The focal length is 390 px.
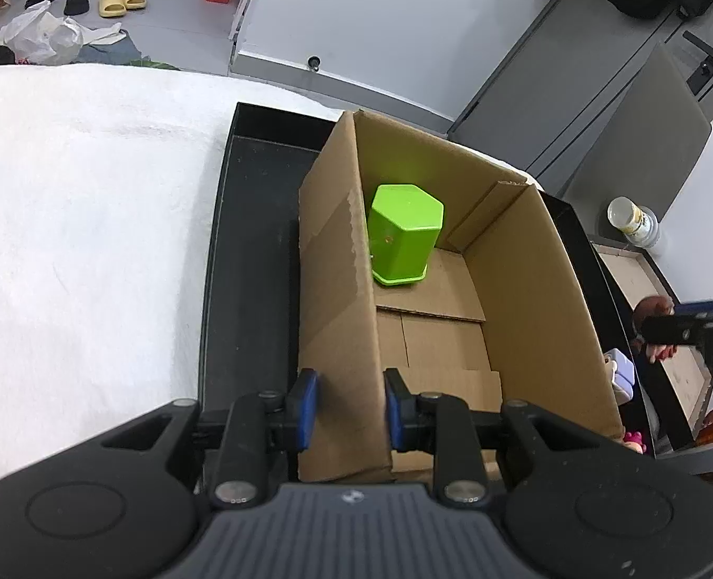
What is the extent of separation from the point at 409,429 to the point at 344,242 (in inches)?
3.65

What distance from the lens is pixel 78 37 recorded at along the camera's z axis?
0.648m

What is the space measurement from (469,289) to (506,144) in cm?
117.7

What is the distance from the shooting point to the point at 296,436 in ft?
0.313

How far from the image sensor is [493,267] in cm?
30.0

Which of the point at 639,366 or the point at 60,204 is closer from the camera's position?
the point at 60,204

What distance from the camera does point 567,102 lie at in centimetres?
101.6

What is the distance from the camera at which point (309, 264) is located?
7.97 inches

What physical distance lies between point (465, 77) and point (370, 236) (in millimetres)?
1399

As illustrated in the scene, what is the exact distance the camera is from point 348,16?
1.081 meters

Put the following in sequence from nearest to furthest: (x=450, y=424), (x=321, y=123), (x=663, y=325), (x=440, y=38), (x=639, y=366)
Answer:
1. (x=450, y=424)
2. (x=663, y=325)
3. (x=321, y=123)
4. (x=639, y=366)
5. (x=440, y=38)

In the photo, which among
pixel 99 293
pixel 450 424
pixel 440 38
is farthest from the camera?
pixel 440 38

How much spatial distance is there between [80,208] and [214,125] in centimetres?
14.3

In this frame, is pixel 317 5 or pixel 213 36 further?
pixel 213 36

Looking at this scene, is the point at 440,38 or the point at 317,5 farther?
the point at 440,38

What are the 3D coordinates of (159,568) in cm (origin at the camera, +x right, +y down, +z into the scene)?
(-2.8, 4.0, 4.0)

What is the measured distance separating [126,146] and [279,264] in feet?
0.528

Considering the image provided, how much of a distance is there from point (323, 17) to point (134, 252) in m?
1.230

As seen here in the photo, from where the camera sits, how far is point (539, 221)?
262mm

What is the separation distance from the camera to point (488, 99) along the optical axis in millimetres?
1353

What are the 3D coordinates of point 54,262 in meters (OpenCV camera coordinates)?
(-0.187, -0.016, 0.189)

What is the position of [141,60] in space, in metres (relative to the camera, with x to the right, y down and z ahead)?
(-0.707, -0.754, 0.979)

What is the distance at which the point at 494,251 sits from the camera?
0.988ft
